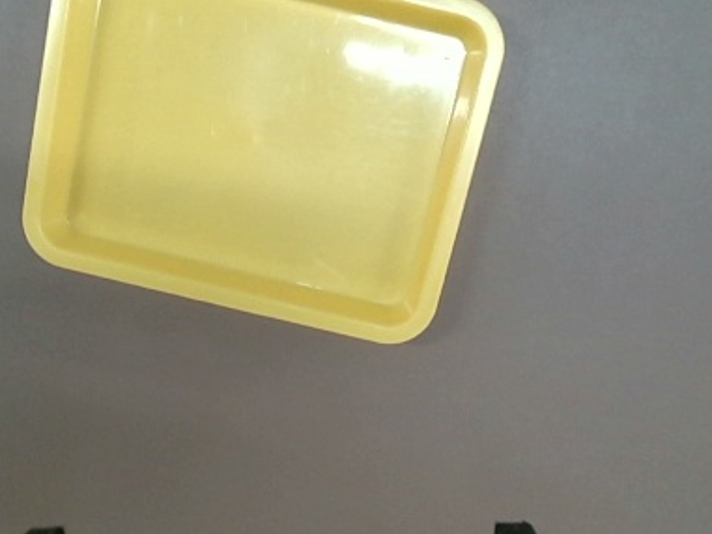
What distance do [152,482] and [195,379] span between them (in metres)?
0.105

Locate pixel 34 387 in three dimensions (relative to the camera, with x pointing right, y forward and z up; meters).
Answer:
(-0.278, 0.613, -0.104)

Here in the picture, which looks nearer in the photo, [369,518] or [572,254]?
[572,254]

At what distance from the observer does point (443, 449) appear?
0.609 m

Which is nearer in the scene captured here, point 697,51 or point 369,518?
point 697,51

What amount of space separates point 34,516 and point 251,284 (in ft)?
0.988

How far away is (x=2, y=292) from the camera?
23.54 inches

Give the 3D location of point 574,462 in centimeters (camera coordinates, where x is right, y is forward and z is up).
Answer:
(18.2, 60.7, -16.3)

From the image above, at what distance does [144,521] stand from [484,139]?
439 mm

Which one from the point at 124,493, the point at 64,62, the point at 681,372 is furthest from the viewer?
the point at 124,493

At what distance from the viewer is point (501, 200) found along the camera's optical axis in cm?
56.8

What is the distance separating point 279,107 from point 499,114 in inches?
6.65

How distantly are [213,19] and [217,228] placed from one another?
16.1 centimetres

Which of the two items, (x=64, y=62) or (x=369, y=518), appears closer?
(x=64, y=62)

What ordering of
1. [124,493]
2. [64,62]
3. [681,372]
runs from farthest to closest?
[124,493]
[681,372]
[64,62]

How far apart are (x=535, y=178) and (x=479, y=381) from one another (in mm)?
170

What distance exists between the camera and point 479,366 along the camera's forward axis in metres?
0.594

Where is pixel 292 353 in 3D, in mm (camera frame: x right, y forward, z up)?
(-53, 598, -72)

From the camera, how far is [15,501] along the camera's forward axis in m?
0.634

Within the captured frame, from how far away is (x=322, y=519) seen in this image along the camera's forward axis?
2.054 ft

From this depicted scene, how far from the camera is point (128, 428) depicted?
616 millimetres

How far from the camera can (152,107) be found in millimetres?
564

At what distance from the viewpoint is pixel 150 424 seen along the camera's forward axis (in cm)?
61.5
